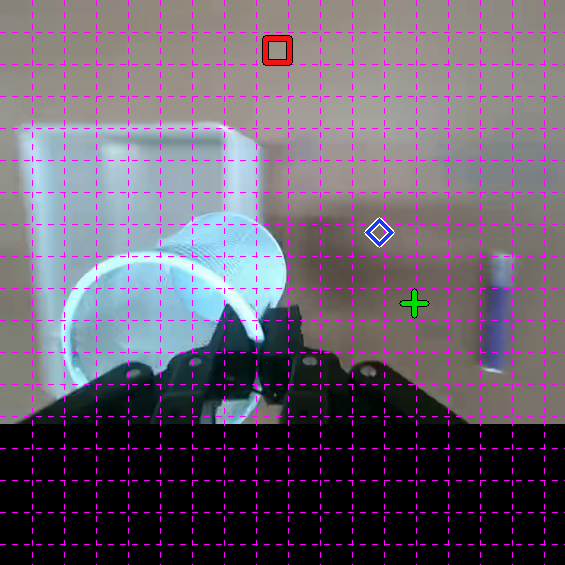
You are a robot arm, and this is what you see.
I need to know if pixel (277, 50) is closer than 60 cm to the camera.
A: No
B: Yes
B
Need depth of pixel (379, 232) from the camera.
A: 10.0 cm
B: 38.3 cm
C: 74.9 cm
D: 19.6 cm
B
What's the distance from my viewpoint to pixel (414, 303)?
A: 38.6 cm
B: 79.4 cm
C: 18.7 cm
A
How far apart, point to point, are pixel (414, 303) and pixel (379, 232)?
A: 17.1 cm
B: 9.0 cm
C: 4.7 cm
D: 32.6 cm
B
